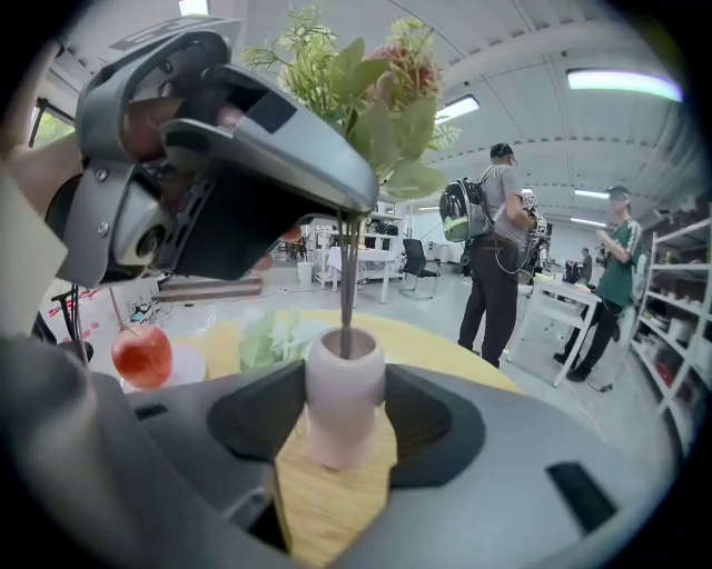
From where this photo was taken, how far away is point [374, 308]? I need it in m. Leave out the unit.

2.27

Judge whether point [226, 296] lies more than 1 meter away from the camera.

Yes.

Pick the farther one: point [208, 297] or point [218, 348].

point [208, 297]

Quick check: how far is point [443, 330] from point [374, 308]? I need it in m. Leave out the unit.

0.92

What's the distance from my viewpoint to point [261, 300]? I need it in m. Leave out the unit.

2.34

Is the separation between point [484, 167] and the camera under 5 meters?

Yes.

